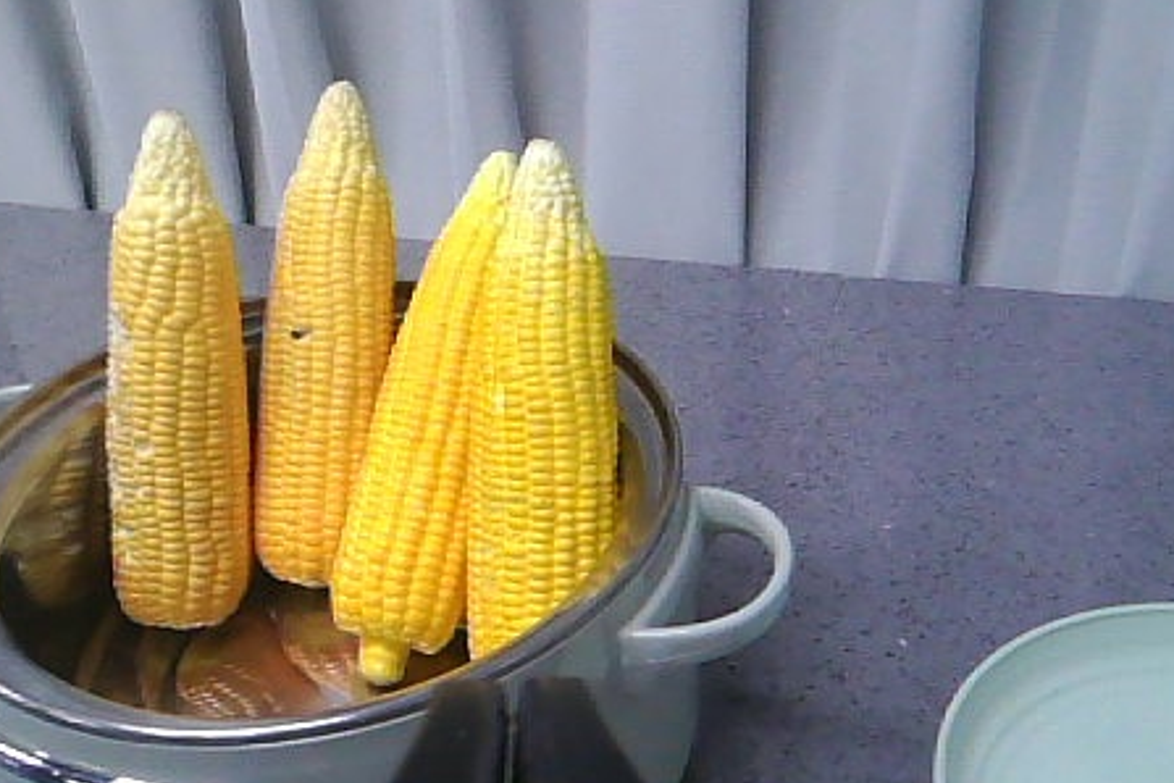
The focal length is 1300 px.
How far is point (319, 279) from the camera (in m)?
0.452
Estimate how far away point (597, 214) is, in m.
0.799
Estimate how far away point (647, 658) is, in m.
0.353
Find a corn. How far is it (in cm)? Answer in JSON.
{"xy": [177, 426], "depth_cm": 43.9}
